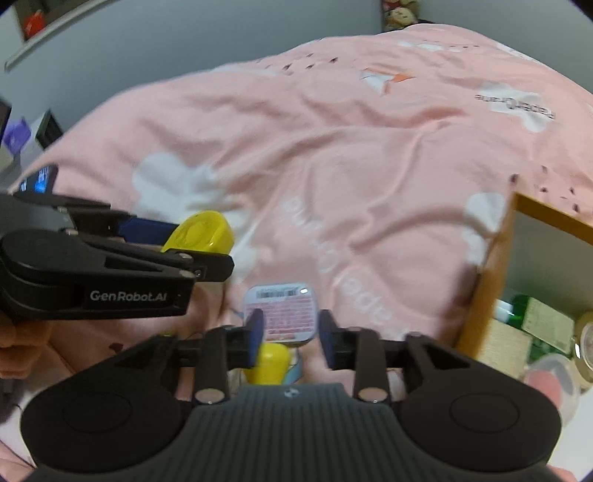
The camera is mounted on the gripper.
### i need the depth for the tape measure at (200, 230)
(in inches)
Estimated at 7.5 inches.

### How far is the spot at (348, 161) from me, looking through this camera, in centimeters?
Maybe 27.4 centimeters.

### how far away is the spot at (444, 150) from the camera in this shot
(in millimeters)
Looks like 262 millimeters.

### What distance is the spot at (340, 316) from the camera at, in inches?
The spot at (340, 316) sits about 8.5 inches away.

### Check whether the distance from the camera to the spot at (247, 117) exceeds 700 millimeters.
No

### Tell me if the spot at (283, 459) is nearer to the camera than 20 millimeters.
No

